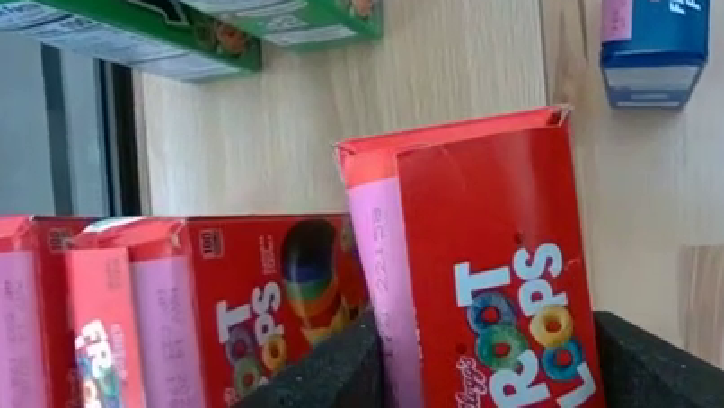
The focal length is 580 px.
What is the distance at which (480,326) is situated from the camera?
8.9 centimetres

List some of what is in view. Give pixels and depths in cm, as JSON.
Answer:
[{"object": "red cereal box", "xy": [484, 337], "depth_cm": 8.9}]

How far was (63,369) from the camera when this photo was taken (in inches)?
6.37

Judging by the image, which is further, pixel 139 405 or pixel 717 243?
pixel 717 243

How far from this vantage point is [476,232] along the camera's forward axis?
90mm

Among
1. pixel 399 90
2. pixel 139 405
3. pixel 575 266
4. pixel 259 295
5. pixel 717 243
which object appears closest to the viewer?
pixel 575 266

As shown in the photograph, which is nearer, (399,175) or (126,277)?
(399,175)

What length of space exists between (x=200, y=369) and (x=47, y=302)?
0.053 metres

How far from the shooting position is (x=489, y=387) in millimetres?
88

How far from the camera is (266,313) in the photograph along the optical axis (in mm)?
159

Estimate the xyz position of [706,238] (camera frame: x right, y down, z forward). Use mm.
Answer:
(201, 19, 315)

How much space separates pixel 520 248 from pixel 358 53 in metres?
0.180

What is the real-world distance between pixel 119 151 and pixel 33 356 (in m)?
0.355

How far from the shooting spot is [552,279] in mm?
88

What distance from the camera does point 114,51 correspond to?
0.762ft

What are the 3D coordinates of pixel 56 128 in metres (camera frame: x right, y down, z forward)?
(-0.831, -0.205, 1.723)

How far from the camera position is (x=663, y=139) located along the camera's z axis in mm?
326
